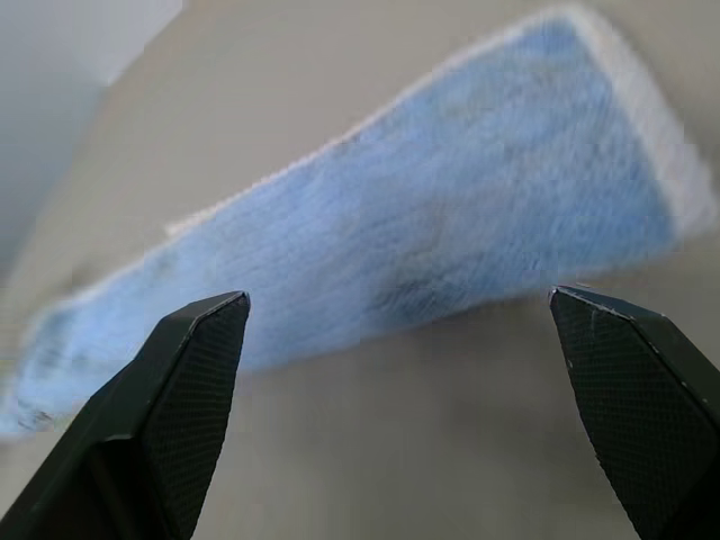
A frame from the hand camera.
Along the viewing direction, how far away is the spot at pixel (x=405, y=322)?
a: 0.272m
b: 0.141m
b

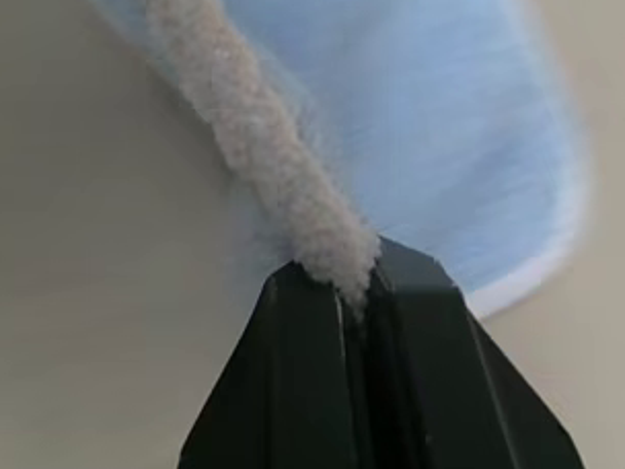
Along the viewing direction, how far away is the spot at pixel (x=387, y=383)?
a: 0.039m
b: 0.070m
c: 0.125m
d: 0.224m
b

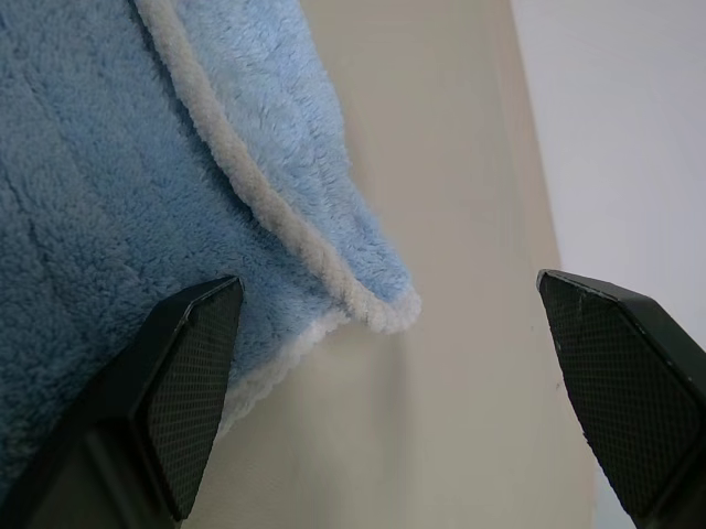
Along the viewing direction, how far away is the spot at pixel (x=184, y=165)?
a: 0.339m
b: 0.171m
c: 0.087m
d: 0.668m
c

